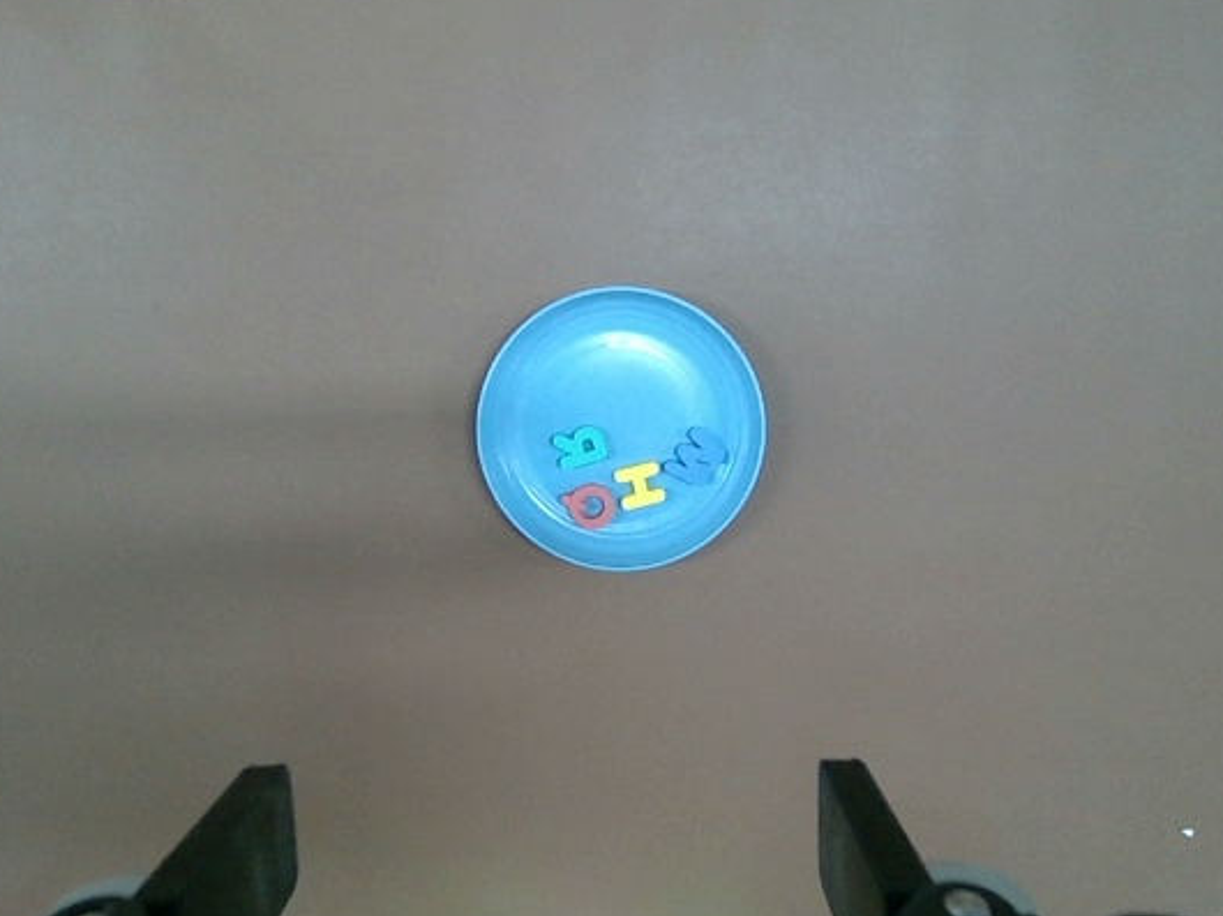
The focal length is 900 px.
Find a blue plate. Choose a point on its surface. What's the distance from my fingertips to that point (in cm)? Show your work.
Where the fingertips would meet: at (557, 773), depth ≈ 16.4 cm
Blue plate: at (619, 404), depth ≈ 62.5 cm
Ahead = object depth - fingertip depth = 62.5 - 16.4 = 46.1 cm
Right of the fingertips ≈ 1.3 cm
Down from the fingertips ≈ -9.0 cm
Total distance = √(ahead² + right² + down²) = √(46.1² + 1.3² + (-9.0)²) = 47.0 cm
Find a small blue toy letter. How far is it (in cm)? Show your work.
Pixel: (695, 462)
Edges: (681, 481), (716, 435)
Apparent size = √((716 - 681)² + (481 - 435)²) = 58 px
True size ≈ 4.0 cm
Depth = focal length × true size / apparent size = 900 × 4.0 / 58 = 62.1 cm
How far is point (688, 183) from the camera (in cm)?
60.4
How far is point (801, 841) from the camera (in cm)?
69.3
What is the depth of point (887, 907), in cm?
11.3
